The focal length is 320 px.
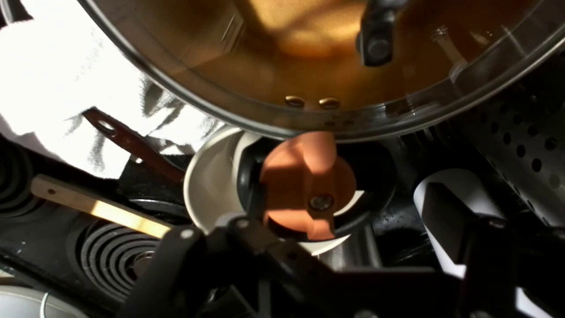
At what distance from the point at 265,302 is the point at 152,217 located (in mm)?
307

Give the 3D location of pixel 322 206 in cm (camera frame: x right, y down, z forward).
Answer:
(1.8, 2.2, 15.4)

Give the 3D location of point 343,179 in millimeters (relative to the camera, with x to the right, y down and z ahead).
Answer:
(28, 9, 152)

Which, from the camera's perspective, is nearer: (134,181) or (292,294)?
(292,294)

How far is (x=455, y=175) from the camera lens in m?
0.329

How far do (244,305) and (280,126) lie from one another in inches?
16.23

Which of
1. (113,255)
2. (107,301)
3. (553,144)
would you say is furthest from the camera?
(107,301)

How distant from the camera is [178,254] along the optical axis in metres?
0.099

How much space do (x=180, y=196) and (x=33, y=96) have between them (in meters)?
0.179

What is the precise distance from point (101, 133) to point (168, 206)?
13.8cm

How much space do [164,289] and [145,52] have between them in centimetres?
10.3

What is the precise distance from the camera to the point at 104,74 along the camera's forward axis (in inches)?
8.36

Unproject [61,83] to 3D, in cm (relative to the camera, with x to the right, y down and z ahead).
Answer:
(-15.1, -5.2, 21.9)

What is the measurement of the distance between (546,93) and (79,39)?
0.287 m

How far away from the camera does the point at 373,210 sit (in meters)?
0.174

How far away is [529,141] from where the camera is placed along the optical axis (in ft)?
0.651

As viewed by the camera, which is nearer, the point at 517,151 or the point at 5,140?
the point at 517,151

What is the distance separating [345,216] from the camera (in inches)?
6.79

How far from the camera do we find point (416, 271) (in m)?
0.096

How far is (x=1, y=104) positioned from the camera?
228 mm

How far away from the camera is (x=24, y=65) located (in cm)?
21.4

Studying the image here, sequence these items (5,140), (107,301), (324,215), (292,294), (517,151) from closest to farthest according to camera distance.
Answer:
(292,294) → (324,215) → (517,151) → (5,140) → (107,301)
